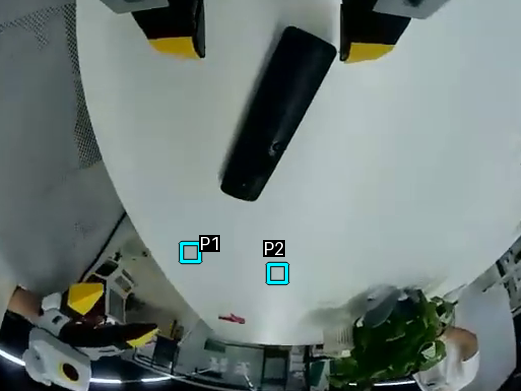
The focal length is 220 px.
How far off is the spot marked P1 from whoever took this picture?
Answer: ~32.2 cm
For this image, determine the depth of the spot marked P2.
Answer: ~34.6 cm
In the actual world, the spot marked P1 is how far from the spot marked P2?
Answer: ~14.4 cm
